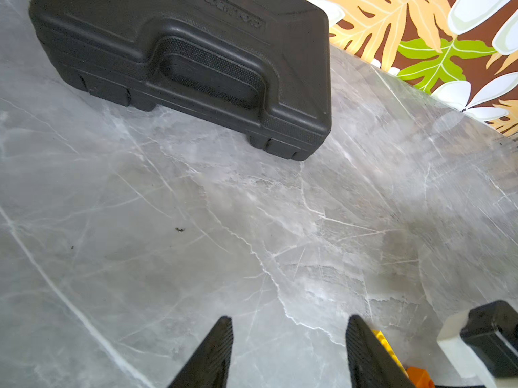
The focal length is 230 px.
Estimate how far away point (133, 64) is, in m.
0.166
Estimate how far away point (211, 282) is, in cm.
19.0
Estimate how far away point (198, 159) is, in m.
0.221
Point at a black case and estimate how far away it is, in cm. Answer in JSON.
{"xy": [231, 62], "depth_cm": 20.4}
